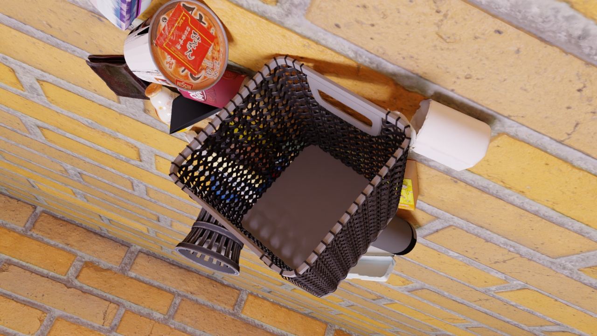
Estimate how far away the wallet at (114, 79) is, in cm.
82.6
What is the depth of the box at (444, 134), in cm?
60.5
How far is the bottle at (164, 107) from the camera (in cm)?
82.3
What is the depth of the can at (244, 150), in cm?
83.0
